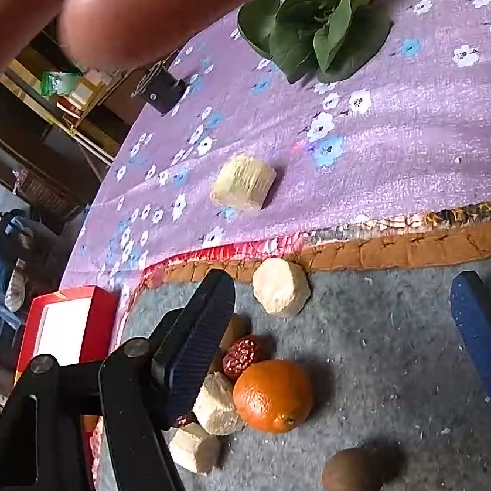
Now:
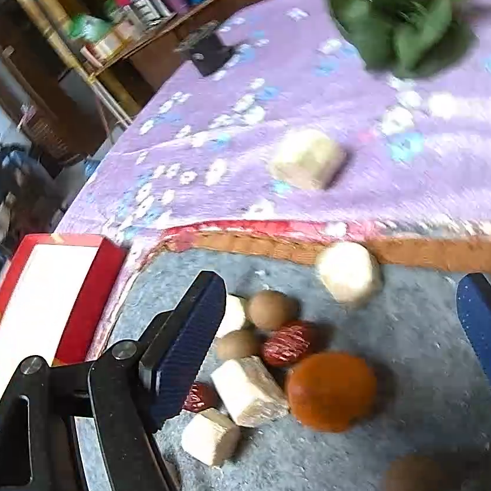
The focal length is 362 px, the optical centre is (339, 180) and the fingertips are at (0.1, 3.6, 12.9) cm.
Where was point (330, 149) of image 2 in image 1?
[258, 170]
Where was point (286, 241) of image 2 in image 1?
[233, 263]
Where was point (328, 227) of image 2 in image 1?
[265, 244]
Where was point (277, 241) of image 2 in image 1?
[226, 265]
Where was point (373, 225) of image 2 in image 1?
[298, 236]
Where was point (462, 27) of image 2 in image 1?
[378, 15]
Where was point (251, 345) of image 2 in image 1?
[212, 362]
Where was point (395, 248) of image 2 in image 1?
[318, 255]
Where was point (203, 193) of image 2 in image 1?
[170, 228]
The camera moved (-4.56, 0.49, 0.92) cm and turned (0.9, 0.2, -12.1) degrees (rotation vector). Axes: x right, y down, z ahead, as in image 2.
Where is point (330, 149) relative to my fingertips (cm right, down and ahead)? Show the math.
In image 1: (258, 170)
Lens distortion: small
Corrected for the turn = (258, 170) rotated by (-0.9, -0.2, 12.1) degrees = (260, 159)
Parallax in x = 260 - 330 = -70 px
Pixels from centre = 260 - 339 = -79 px
Depth = (focal length * move right - pixels from centre * move ahead) / parallax = (362 * (-4.56) - (-79) * 0.92) / (-70) = (-1650.72 - (-72.68)) / (-70) = -1578.04 / (-70) = 22.5 cm
Right of the camera = (x - centre x) * depth / focal length = (330 - 339) * 22.5 / 362 = -0.6 cm
Down from the camera = (y - centre y) * depth / focal length = (149 - 180) * 22.5 / 362 = -1.9 cm
From the fingertips = (right, down, depth) - fingertips = (-0.6, -1.9, 22.5) - (0.1, 3.6, 12.9) = (-0.7, -5.5, 9.6) cm
Would the fingertips close on that exact spot? no
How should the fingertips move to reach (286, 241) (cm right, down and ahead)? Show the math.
In image 1: (233, 263)
Lens distortion: too large to triangulate
Depth by eye ~ 19.9 cm
Right of the camera = (x - centre x) * depth / focal length = (286 - 339) * 19.9 / 362 = -2.9 cm
Down from the camera = (y - centre y) * depth / focal length = (241 - 180) * 19.9 / 362 = 3.4 cm
From the fingertips = (right, down, depth) - fingertips = (-2.9, 3.4, 19.9) - (0.1, 3.6, 12.9) = (-3.0, -0.2, 7.0) cm
Would the fingertips close on that exact spot? no
